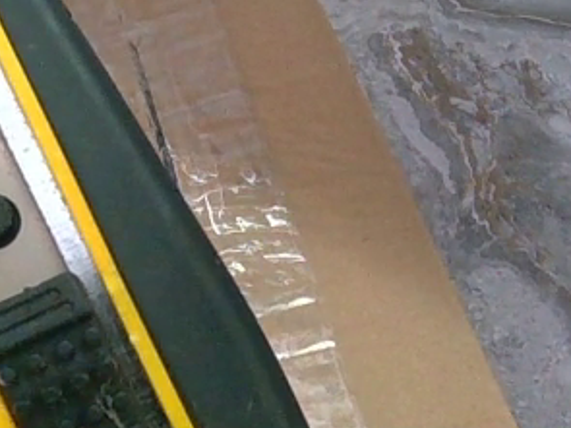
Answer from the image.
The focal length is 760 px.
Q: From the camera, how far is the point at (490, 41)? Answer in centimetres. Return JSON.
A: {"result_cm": 46.5}
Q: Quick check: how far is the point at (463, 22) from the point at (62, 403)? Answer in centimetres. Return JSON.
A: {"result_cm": 44.4}
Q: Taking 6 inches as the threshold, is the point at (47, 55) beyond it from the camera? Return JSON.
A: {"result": false}
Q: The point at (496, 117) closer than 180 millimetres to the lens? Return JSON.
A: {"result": false}
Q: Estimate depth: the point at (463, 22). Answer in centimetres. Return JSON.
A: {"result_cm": 47.2}
